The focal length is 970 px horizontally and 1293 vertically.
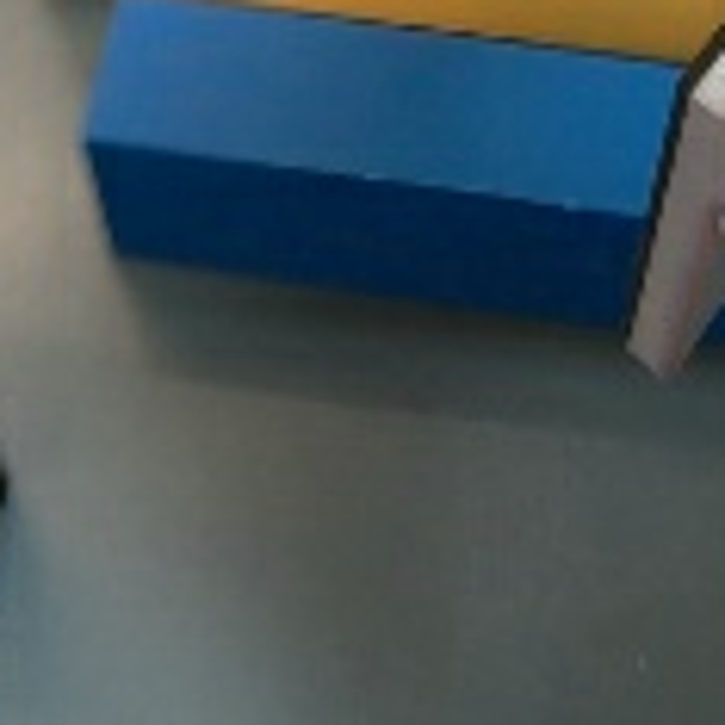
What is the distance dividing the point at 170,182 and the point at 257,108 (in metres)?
0.03

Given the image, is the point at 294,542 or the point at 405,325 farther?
the point at 405,325

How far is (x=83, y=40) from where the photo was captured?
28.8 centimetres

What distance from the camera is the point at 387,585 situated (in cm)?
22.3

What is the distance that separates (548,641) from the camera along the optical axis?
8.59 inches

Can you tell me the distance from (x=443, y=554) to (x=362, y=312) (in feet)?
0.17

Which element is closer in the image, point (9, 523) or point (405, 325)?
point (9, 523)

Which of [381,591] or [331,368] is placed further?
[331,368]

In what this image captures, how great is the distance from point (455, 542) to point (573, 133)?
7.8cm

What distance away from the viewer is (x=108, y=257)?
0.847 ft

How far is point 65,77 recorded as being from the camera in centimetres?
28.2

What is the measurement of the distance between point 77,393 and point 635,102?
14.7 centimetres

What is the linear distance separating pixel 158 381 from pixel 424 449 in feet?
0.22

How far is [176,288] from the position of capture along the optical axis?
255 mm

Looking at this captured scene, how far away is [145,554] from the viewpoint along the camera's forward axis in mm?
226

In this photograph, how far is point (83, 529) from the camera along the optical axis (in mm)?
228

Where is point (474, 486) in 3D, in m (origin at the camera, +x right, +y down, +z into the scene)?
(0.027, 0.022, 0.233)

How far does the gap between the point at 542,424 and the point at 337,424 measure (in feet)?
0.17

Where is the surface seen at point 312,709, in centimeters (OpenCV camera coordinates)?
(-1.1, 5.6, 21.3)

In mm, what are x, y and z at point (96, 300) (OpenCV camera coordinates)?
(-69, -12, 253)

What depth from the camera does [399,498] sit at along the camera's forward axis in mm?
231
